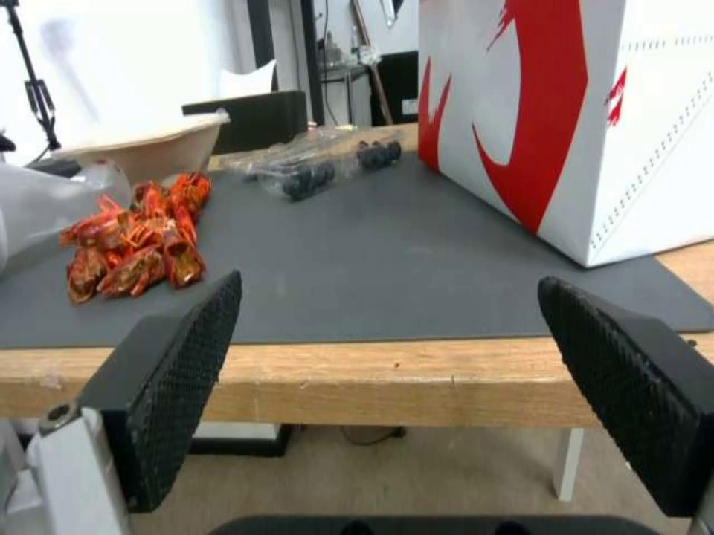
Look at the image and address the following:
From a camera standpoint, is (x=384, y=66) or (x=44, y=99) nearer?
(x=44, y=99)

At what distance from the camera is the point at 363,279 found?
253mm

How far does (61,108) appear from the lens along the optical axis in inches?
34.45

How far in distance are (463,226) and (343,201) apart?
138 mm

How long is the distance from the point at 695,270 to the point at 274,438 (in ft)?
3.664

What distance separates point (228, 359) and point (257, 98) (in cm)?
59.1

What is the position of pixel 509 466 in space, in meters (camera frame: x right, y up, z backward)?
(0.438, -0.425, -1.027)

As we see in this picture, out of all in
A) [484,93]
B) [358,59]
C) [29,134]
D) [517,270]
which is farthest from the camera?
[358,59]

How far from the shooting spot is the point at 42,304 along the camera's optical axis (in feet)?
0.930

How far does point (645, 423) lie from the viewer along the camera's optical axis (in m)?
0.078

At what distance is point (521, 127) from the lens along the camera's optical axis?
10.20 inches

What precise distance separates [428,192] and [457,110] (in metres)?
0.068

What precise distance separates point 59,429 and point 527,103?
0.901ft

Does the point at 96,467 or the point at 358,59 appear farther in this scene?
the point at 358,59

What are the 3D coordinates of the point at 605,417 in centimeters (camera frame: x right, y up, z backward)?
(6.4, -2.9, -9.2)

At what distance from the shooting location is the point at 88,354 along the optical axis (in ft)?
0.726

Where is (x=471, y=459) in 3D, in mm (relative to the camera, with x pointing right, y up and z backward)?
(337, -423, -1059)

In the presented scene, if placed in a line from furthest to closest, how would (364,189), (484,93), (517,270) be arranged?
(364,189)
(484,93)
(517,270)

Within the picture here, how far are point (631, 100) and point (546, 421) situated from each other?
140mm

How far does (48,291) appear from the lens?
299 millimetres

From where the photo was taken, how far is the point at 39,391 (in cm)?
20.9

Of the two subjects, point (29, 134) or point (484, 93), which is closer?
point (484, 93)

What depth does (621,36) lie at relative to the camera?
0.602ft
